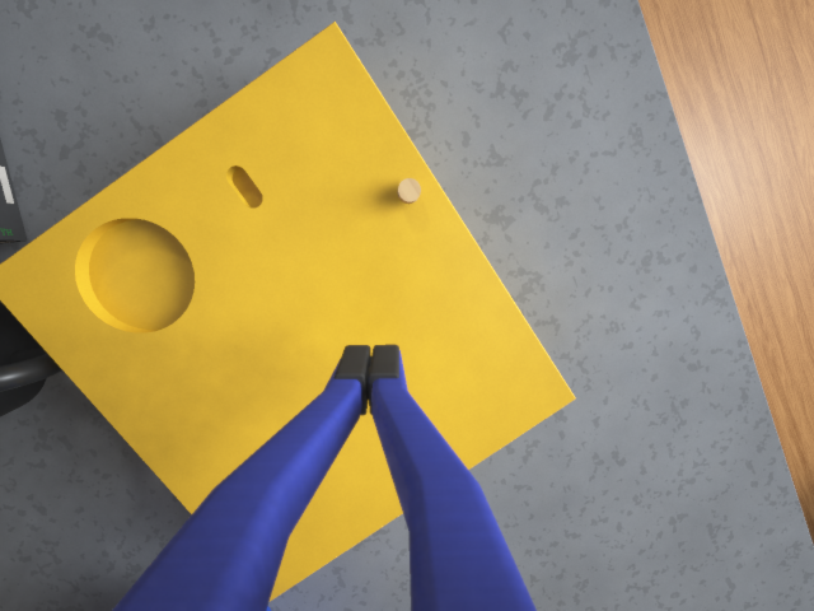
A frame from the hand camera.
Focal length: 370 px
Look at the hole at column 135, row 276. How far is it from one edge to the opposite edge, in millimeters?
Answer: 46
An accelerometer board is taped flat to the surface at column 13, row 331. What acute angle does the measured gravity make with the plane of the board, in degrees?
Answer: 4
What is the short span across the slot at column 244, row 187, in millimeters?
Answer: 8
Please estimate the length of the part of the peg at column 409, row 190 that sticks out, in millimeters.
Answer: 7
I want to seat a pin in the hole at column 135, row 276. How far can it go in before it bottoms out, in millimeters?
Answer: 7
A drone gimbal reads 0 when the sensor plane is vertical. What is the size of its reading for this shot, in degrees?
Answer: 81
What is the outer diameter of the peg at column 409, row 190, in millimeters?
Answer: 9
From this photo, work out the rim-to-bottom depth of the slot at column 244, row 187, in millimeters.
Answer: 6
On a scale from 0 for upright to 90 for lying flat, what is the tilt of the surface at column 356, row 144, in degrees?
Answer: 90
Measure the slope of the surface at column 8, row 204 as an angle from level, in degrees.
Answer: 90
